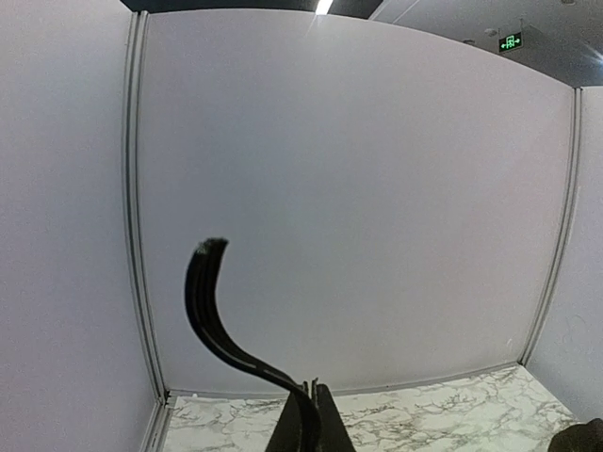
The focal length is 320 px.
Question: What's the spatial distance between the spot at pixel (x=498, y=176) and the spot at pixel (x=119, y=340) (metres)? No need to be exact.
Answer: about 0.98 metres

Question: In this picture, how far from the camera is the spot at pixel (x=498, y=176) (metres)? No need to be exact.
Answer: about 0.72 metres

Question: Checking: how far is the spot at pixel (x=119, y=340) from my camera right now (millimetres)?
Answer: about 563 millimetres

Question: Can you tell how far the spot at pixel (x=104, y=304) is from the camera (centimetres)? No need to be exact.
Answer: about 52 centimetres

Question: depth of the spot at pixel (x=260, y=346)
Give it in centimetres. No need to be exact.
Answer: about 75 centimetres

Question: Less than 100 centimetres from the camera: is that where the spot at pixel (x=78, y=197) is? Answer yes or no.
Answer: yes

